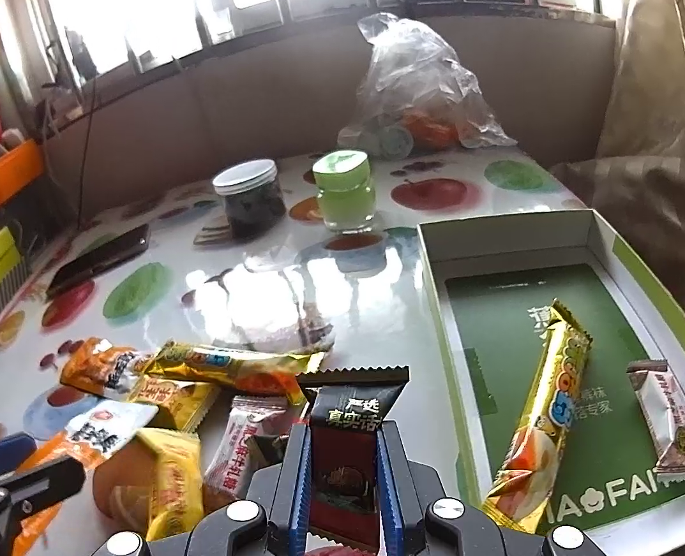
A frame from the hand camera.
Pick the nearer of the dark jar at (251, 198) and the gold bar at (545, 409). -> The gold bar
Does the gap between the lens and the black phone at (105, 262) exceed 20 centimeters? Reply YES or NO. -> YES
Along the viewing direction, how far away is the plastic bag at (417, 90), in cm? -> Approx. 45.2 centimeters
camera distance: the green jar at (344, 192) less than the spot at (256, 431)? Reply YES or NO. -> NO
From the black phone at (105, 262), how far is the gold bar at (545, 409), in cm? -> Approx. 48.6 centimeters
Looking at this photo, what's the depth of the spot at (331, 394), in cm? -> Approx. 12.0 centimeters
